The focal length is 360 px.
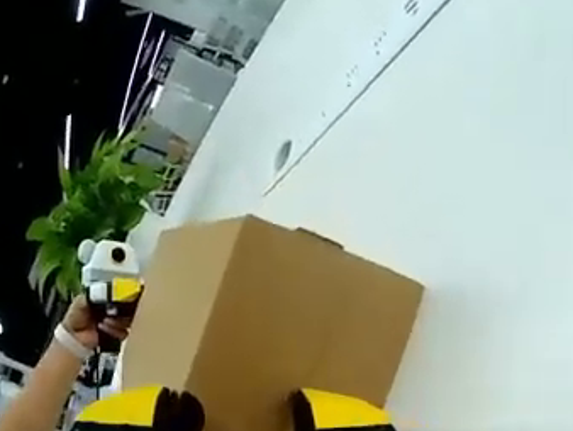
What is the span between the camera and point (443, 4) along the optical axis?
0.198 meters

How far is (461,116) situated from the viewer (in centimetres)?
16.5

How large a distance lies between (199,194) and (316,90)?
1.745 ft

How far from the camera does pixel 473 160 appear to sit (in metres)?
0.151

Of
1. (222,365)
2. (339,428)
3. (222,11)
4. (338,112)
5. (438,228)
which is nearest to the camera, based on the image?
(339,428)

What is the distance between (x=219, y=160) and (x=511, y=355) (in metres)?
0.695

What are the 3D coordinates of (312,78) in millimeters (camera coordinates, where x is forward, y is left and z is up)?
(387, -35, 155)

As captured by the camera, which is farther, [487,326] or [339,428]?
[487,326]

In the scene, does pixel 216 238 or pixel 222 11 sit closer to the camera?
pixel 216 238

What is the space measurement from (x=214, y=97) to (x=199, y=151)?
2.193ft

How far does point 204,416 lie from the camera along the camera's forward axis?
0.103 metres

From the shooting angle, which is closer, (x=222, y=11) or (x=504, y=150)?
(x=504, y=150)

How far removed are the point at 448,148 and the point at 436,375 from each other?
108mm

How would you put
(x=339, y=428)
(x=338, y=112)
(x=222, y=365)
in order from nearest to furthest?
(x=339, y=428) < (x=222, y=365) < (x=338, y=112)

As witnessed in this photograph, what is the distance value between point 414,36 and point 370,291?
0.192 metres

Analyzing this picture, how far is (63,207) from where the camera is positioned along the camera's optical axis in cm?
60.7

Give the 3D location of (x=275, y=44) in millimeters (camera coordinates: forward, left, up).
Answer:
(648, 10, 335)

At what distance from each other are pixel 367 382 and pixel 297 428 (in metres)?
0.047

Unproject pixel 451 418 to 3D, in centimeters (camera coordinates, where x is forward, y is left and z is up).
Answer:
(11.1, -6.8, -7.5)

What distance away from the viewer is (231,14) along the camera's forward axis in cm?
88.0

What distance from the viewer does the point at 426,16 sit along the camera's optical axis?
215 millimetres

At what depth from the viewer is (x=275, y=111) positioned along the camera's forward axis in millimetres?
483

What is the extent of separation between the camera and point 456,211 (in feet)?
0.501
